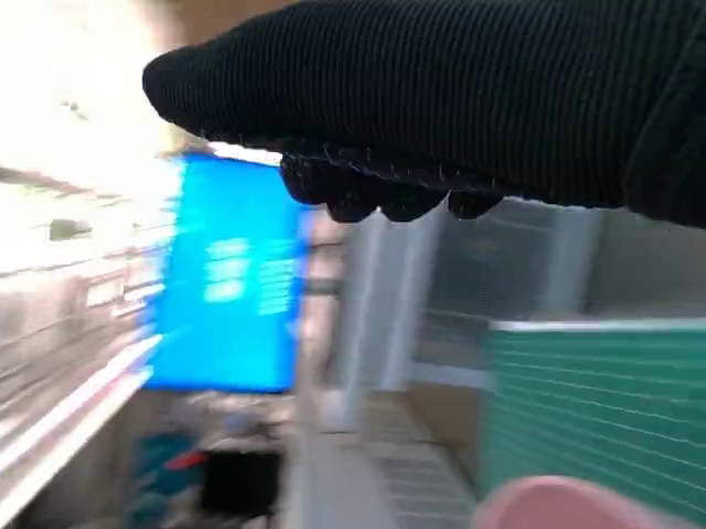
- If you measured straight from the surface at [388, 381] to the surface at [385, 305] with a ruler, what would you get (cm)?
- 5.8 centimeters
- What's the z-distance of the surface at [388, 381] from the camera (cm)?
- 33.4 centimeters
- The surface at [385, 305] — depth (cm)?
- 32.9 centimeters
